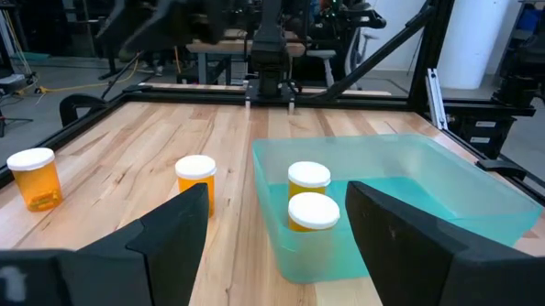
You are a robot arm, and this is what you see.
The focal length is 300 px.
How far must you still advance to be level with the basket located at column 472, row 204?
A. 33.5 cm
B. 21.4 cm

B

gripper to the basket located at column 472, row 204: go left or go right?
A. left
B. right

B

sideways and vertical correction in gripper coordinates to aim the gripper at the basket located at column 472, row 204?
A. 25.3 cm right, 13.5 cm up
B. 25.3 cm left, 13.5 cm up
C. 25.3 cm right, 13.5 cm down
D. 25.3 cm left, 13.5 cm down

C

